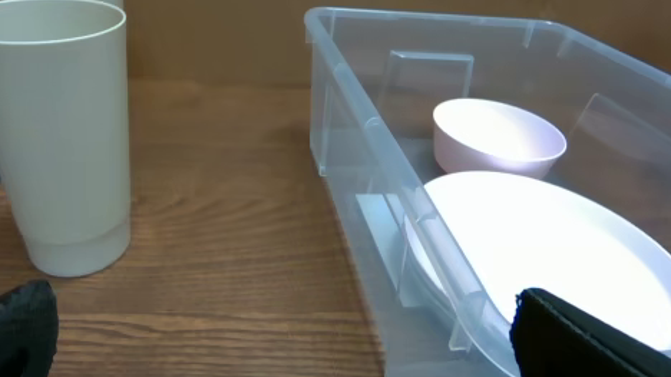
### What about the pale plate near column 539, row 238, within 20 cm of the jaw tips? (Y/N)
N

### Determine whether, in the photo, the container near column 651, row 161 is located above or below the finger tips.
above

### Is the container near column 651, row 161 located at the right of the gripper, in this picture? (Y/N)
Y

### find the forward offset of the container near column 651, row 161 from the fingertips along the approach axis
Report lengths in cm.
25.9

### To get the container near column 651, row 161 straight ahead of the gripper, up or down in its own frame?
down

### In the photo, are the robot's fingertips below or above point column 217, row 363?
above

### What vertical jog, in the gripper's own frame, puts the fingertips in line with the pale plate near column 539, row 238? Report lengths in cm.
down 15.0

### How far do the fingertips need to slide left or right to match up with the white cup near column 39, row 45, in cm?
left 11.9

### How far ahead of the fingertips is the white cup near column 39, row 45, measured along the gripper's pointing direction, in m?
0.148

